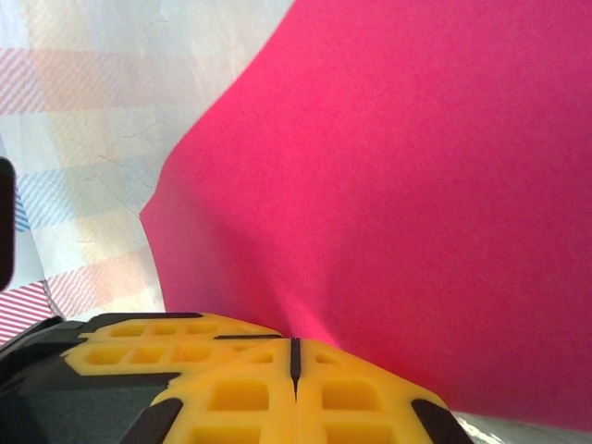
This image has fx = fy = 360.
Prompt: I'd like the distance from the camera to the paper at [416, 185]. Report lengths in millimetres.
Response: 72 millimetres

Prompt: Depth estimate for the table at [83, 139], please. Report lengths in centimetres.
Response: 22.0 centimetres

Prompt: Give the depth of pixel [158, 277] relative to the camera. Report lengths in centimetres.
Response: 19.2 centimetres

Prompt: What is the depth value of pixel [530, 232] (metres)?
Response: 0.060 metres

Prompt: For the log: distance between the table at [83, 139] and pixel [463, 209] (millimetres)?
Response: 226 millimetres

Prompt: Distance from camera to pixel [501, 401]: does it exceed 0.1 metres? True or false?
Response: false

